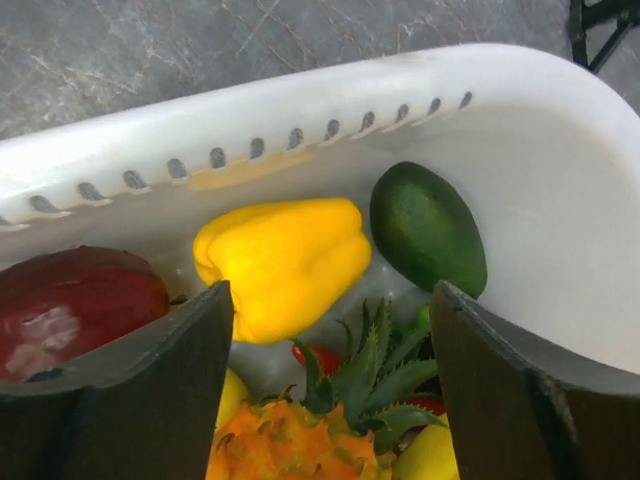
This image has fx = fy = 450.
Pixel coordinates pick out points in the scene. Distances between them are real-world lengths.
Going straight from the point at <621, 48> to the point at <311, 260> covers 30 centimeters.
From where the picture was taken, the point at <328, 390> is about 21 centimeters away.
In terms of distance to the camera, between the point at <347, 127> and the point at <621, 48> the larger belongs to the point at <621, 48>.
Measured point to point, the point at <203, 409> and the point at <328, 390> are 10 centimeters apart.
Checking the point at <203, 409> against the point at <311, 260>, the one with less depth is the point at <203, 409>.
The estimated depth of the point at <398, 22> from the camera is 29 centimeters.
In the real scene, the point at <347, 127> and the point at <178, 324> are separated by 8 centimeters, point to point.
